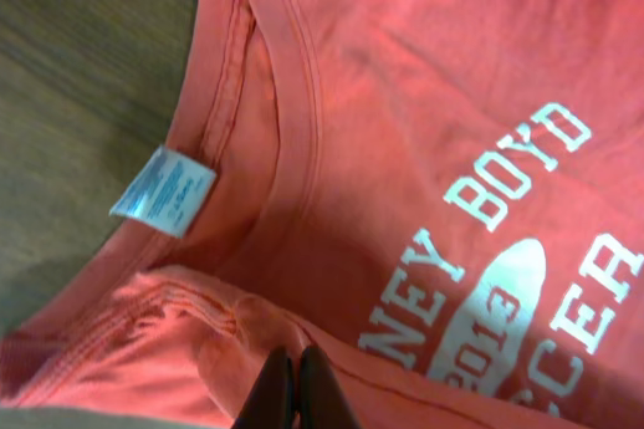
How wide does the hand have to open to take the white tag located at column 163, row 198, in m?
0.030 m.
